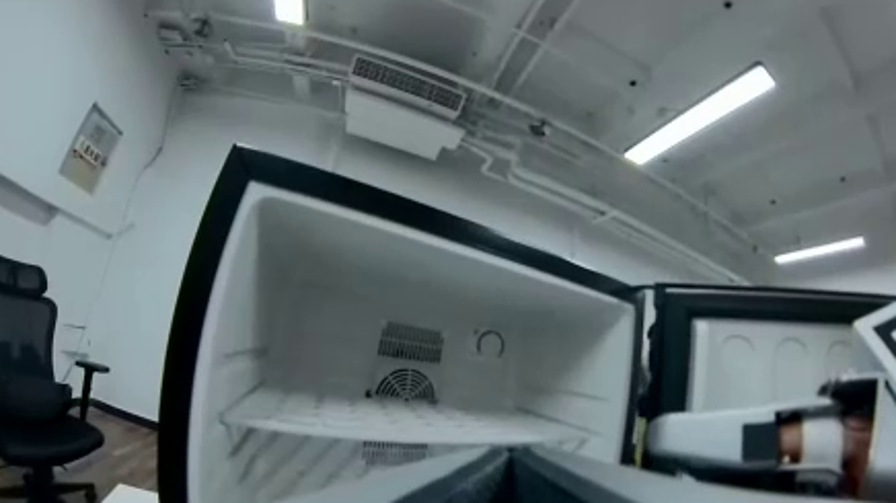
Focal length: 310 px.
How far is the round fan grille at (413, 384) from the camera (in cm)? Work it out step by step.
Actual size ≈ 7.3 cm
Opposite edges: (380, 381), (433, 387)
Apparent size = √((433 - 380)² + (387 - 381)²) = 53 px
Distance from the camera = focal length · actual size / apparent size = 310 · 7.3 / 53 = 42.7 cm
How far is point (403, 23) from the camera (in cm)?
189.1
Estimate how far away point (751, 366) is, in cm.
26.2
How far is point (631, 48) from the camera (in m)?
1.96
